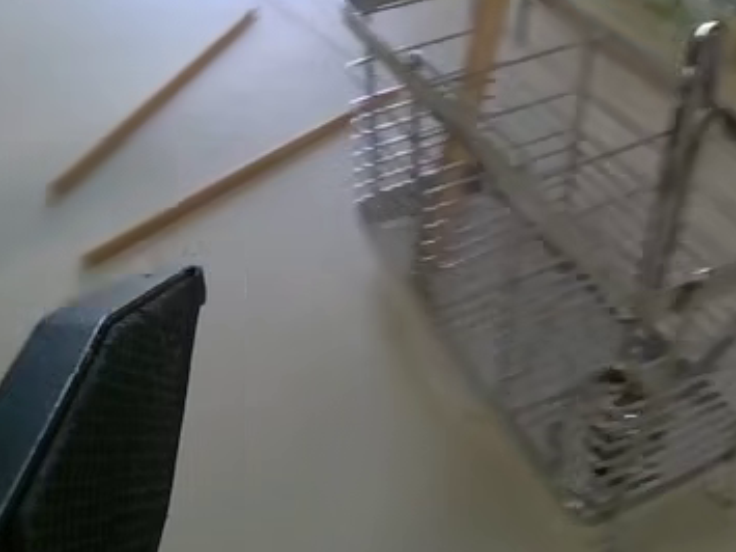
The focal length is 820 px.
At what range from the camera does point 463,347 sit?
38.7 cm

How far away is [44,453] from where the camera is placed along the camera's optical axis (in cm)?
6.2

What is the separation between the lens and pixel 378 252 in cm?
44.6

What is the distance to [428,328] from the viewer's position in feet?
1.315

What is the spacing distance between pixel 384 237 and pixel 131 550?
37.4 centimetres

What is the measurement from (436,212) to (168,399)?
0.995 ft

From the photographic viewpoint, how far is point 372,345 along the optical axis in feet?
1.302

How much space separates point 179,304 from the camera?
0.092 metres

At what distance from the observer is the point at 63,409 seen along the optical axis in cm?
6.6

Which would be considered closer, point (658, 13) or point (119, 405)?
point (119, 405)

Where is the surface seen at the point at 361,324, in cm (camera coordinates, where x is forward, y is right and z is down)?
(40.7, -0.3, 2.4)

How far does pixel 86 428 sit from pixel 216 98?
0.531 m

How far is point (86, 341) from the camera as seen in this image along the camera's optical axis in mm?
74

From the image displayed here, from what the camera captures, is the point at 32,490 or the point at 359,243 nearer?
the point at 32,490

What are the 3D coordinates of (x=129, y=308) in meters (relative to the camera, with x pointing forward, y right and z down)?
(0.082, -0.024, 0.003)

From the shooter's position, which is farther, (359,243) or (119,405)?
(359,243)

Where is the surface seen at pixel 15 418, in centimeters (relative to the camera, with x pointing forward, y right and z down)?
(6.5, -2.8, 1.1)

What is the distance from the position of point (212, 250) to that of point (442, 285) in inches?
5.29

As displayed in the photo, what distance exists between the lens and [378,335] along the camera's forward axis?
0.401 m

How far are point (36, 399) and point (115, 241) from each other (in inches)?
16.19
